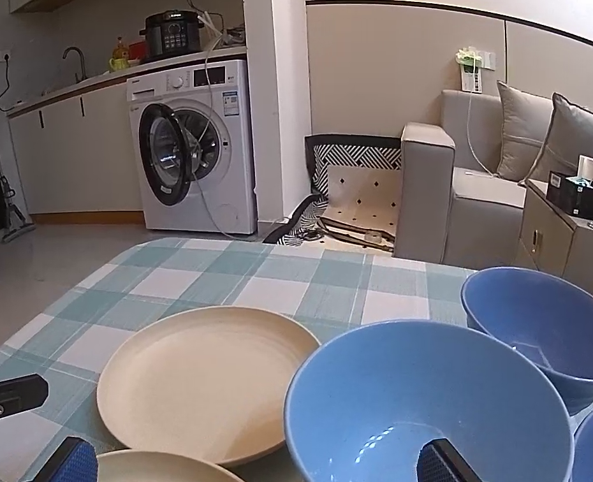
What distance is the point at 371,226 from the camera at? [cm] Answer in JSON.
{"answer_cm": 217.8}
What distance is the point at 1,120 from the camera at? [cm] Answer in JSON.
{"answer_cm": 235.5}
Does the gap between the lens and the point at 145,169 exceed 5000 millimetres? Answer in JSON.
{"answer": false}
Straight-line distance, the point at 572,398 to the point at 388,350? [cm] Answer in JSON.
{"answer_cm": 16.7}
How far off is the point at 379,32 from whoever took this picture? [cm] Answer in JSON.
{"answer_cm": 213.7}
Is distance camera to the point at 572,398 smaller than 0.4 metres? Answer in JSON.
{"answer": true}
